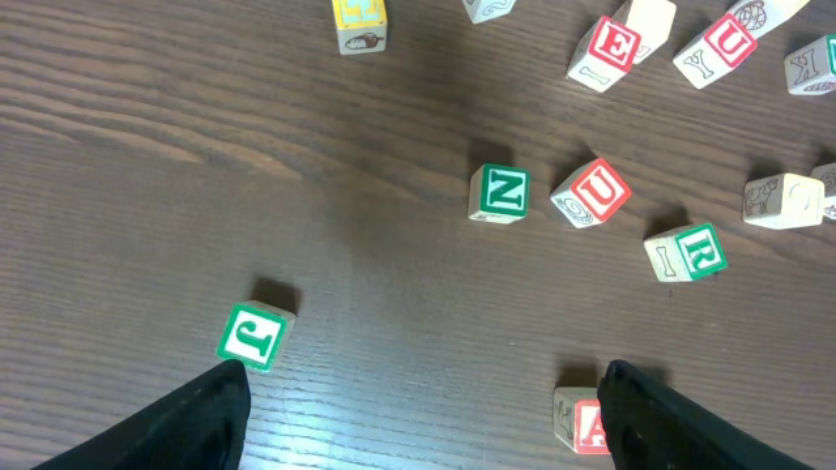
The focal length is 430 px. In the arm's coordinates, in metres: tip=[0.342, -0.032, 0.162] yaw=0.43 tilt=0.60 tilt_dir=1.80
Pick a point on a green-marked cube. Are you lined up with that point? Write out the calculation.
Green-marked cube: pixel (259, 324)
Going straight down, the gripper lands at: (380, 325)
Gap right in the picture ≈ -0.066 m
Gap up in the picture ≈ 0.003 m
Picture right, in the arm's axes = (cos(yaw), sin(yaw)) = (cos(0.43), sin(0.43)) = (0.909, 0.417)
Picture up, in the arm's axes = (-sin(yaw), cos(yaw)) = (-0.417, 0.909)
Move = gap right × picture right + gap up × picture up = -0.066 × (0.909, 0.417) + 0.003 × (-0.417, 0.909) = (-0.061, -0.025) m
Goal = tip + move = (0.342, -0.032) + (-0.061, -0.025) = (0.281, -0.057) m
Length of the move = √((-0.061)² + (-0.025)²) = 0.066 m
Lined up (within 0.02 m)? 0.066 ≥ 0.02, so no
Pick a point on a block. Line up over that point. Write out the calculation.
Block: pixel (593, 191)
Going straight down, the gripper lands at: (380, 325)
Gap right in the picture ≈ 0.125 m
Gap up in the picture ≈ 0.083 m
Picture right, in the arm's axes = (cos(yaw), sin(yaw)) = (cos(0.43), sin(0.43)) = (0.909, 0.417)
Picture up, in the arm's axes = (-sin(yaw), cos(yaw)) = (-0.417, 0.909)
Move = gap right × picture right + gap up × picture up = 0.125 × (0.909, 0.417) + 0.083 × (-0.417, 0.909) = (0.079, 0.128) m
Goal = tip + move = (0.342, -0.032) + (0.079, 0.128) = (0.421, 0.096) m
Length of the move = √(0.079² + 0.128²) = 0.150 m
Lined up before the move (within 0.02 m)? 0.150 ≥ 0.02, so no
